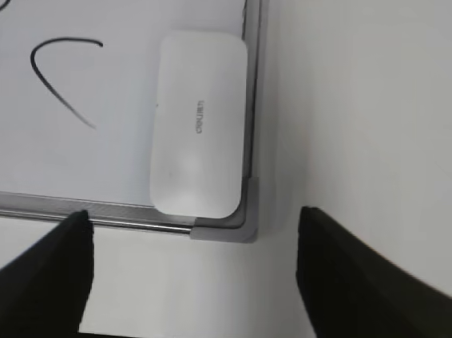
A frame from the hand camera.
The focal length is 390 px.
Question for the scene: gripper goes 10 cm ahead in its facing direction — is the eraser at (199, 123) still beyond it? Yes
